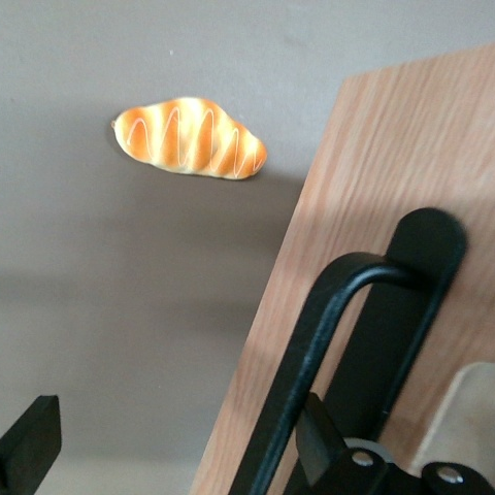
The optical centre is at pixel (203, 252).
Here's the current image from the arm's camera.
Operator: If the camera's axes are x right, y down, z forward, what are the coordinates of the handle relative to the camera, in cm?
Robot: (3.6, 2.8, 12.8)
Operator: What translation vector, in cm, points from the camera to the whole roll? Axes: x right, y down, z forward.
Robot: (-1.0, -9.3, 32.2)
